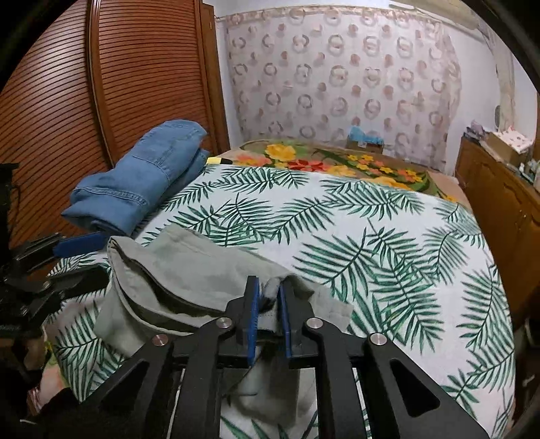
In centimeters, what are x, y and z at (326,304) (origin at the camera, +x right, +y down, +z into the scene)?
(5.2, 6.3, 17.3)

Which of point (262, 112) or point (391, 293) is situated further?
point (262, 112)

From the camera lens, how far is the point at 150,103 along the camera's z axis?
2.492 feet

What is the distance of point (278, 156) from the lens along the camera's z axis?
48.10 inches

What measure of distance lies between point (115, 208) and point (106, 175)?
87 mm

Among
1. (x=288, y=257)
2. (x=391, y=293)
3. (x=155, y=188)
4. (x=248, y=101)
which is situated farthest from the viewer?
(x=248, y=101)

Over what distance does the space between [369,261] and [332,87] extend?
2014 mm

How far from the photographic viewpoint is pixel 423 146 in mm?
1490

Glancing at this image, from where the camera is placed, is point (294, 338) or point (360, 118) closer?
point (294, 338)

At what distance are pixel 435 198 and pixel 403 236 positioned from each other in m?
0.169

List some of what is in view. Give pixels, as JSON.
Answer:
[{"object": "pants", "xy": [189, 270]}, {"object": "louvred wardrobe doors", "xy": [111, 84]}]

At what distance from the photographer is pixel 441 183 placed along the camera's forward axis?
3.126 feet

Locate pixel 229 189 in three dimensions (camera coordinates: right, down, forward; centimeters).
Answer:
(-6.2, -7.3, 35.0)

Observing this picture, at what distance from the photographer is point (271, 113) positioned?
1979 mm

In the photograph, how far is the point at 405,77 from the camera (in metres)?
1.202

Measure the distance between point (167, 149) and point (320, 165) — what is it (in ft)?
3.036

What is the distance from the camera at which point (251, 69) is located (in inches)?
67.47

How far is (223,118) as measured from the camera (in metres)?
2.008
